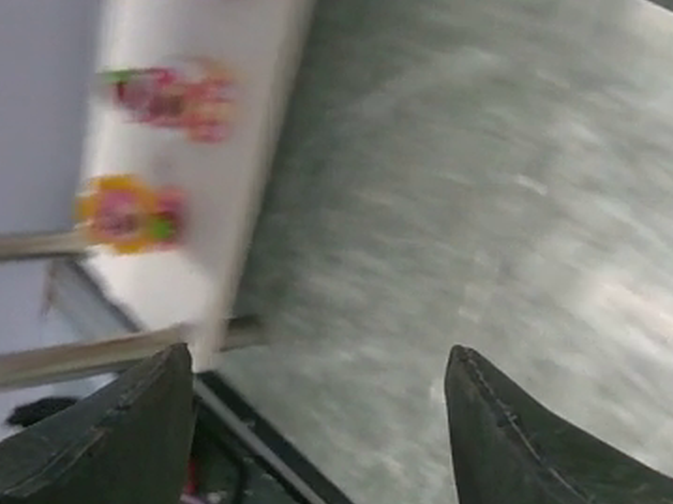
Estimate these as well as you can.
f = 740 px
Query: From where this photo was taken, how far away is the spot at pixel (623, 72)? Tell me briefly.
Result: Looks like 0.352 m.
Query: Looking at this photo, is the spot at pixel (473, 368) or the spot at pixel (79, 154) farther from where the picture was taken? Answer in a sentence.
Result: The more distant is the spot at pixel (79, 154).
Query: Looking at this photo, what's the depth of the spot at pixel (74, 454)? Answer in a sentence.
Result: It's 0.089 m away.
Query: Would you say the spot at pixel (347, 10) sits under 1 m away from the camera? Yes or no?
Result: yes
